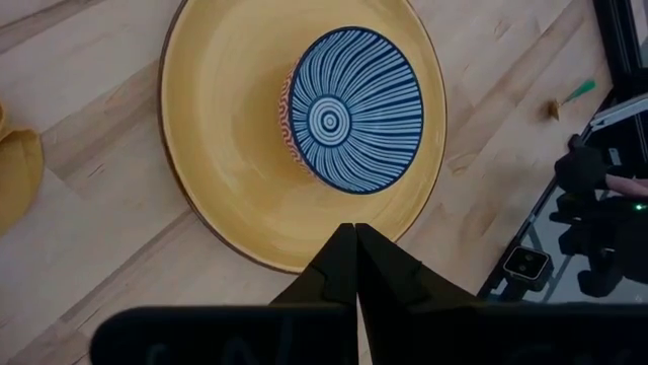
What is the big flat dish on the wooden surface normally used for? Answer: Serving or holding food
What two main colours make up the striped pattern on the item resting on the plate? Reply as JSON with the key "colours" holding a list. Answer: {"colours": ["blue", "white"]}
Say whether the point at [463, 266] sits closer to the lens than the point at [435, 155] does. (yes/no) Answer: no
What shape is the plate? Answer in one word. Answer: Round
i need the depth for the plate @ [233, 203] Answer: 25.1 cm
